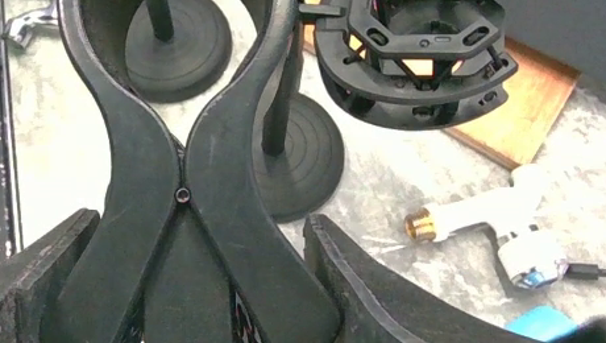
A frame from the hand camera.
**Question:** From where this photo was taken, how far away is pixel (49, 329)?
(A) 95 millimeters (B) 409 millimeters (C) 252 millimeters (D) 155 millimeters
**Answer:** (A)

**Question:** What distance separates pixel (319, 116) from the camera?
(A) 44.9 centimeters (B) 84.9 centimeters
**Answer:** (A)

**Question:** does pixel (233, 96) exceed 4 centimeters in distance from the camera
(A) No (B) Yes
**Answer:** (B)

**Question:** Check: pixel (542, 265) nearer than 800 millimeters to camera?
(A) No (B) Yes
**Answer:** (B)

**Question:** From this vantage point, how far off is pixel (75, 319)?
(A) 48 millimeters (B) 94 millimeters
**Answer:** (B)

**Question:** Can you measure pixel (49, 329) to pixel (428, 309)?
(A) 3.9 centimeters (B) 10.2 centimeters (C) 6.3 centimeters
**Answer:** (C)

